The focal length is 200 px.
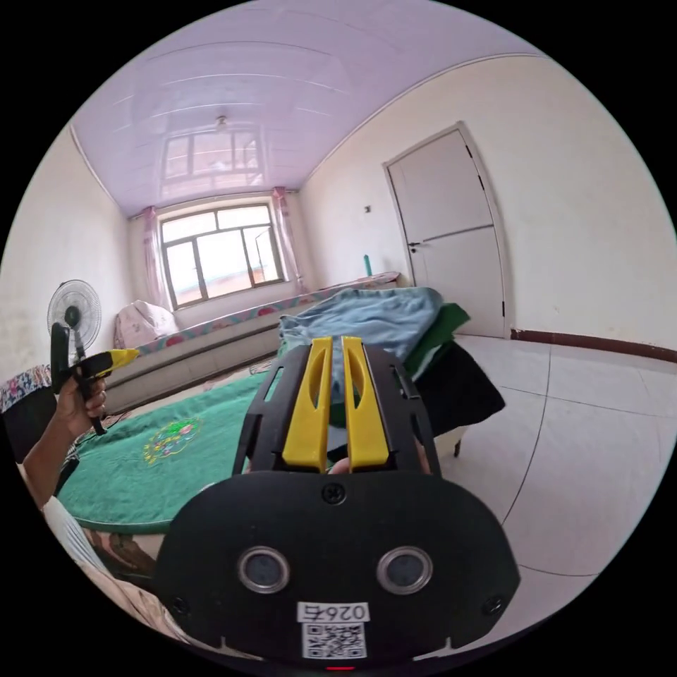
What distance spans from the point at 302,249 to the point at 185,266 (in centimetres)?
285.3

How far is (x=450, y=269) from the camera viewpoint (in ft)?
7.702

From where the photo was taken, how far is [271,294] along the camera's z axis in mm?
4450

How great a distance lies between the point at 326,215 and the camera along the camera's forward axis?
3.878m

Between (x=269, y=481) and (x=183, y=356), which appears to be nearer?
(x=269, y=481)

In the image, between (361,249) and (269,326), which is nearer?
(269,326)

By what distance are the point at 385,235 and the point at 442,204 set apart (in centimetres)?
112.2

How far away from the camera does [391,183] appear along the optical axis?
95.80 inches

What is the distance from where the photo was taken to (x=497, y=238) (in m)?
1.680

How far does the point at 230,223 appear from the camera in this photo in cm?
384.9

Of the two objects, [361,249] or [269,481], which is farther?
[361,249]

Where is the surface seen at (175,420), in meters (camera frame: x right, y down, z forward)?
(-0.735, 0.338, 0.664)

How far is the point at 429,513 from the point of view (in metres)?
0.039

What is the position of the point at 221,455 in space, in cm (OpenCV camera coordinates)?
(-34.2, 31.7, 45.6)

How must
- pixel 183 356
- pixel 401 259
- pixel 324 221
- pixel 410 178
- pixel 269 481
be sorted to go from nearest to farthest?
1. pixel 269 481
2. pixel 183 356
3. pixel 410 178
4. pixel 401 259
5. pixel 324 221

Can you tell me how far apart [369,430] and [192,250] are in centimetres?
525.5

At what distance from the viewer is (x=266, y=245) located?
4.435m

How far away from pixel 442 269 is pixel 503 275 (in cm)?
83.8

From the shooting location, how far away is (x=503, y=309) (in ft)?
6.453

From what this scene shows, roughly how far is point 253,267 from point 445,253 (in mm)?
4116

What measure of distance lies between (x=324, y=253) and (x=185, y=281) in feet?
10.717

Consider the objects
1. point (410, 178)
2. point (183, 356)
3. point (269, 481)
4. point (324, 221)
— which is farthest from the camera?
point (324, 221)

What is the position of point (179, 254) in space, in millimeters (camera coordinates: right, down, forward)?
(-3631, -1982, 3324)
